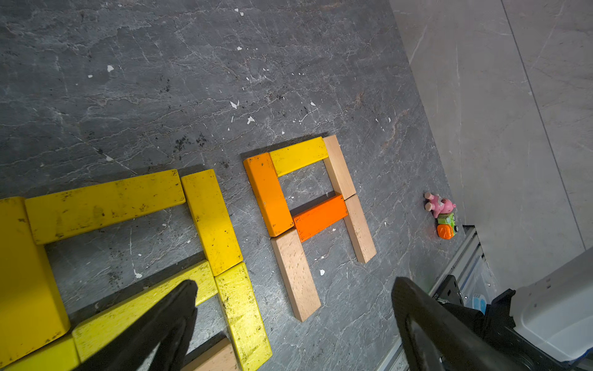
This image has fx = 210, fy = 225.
Input: Robot, is the yellow block at <69, 213> under 30 centimeters from your finger tips? Answer yes or no.
Output: yes
Input: How far ahead of the fingertips is the orange bar at <322, 215>, measured along the gripper's pointing direction (centimetres)? Just the number.
Output: 15.7
Input: Give the horizontal offset in the image from the fingertips to the orange bar at <322, 215>. In centimetres, please. Just the number. Positive means right.
Output: +3.5
